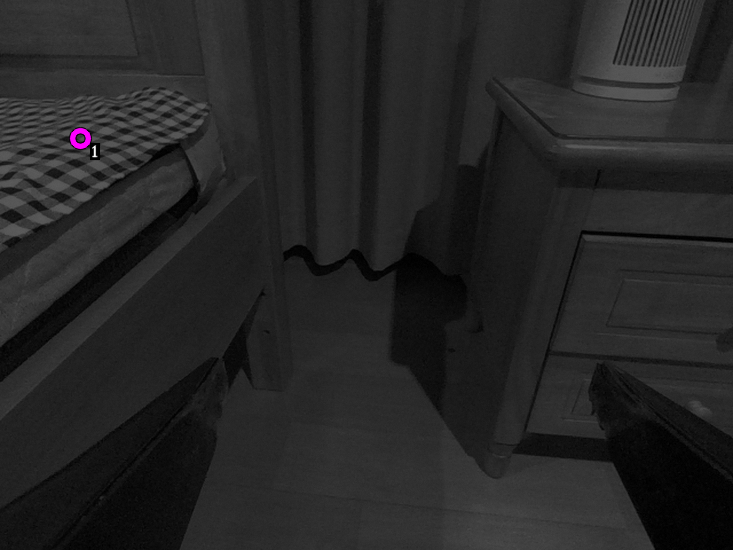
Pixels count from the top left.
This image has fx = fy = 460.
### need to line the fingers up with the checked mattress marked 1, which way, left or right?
left

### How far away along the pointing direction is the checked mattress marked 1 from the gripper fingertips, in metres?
0.298

